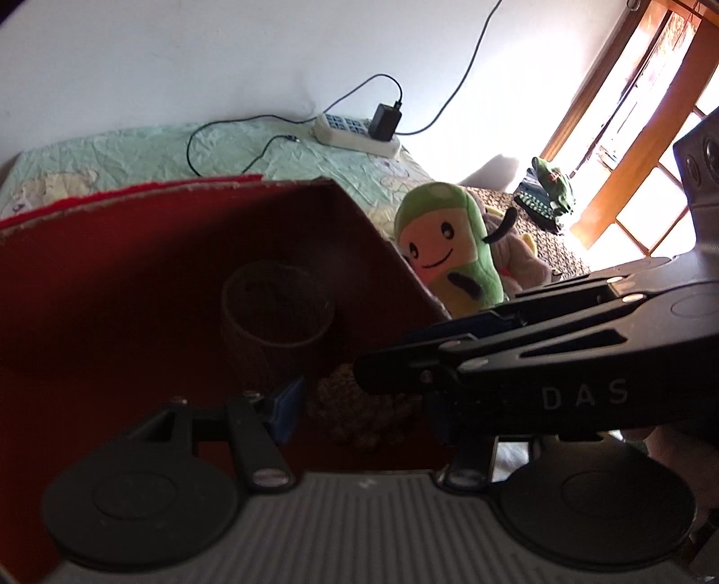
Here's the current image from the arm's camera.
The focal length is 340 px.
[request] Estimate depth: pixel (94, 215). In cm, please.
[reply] ~13.0 cm
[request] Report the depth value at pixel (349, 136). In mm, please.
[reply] ~560 mm
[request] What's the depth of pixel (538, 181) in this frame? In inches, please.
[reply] ~42.7 in
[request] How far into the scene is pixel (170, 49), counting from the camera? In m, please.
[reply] ~0.342 m
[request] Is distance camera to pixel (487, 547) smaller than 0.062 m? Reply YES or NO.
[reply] YES
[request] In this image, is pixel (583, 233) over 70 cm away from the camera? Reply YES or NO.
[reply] YES
